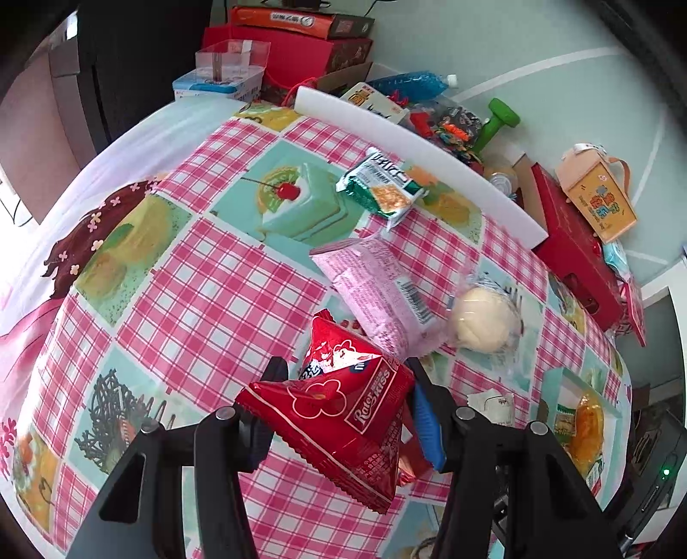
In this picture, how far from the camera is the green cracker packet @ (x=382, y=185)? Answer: I'd say 21.9 centimetres.
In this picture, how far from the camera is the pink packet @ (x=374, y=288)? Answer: I'd say 17.5 centimetres.
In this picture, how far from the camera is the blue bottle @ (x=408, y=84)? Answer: I'd say 38.2 centimetres.
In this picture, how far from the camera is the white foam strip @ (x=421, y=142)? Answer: I'd say 27.9 centimetres.
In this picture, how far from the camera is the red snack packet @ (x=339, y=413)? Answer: I'd say 7.1 centimetres.
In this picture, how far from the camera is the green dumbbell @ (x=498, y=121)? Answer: I'd say 38.3 centimetres.
